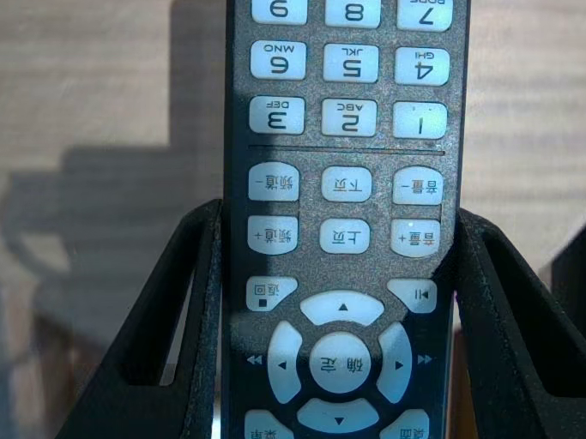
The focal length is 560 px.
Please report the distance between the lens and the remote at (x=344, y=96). 107 millimetres or so.
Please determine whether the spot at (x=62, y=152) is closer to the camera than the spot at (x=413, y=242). No
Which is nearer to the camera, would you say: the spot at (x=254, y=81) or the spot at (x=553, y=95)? The spot at (x=254, y=81) is closer.
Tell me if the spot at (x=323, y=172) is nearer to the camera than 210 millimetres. Yes
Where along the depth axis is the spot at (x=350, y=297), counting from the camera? Roughly 107 millimetres.
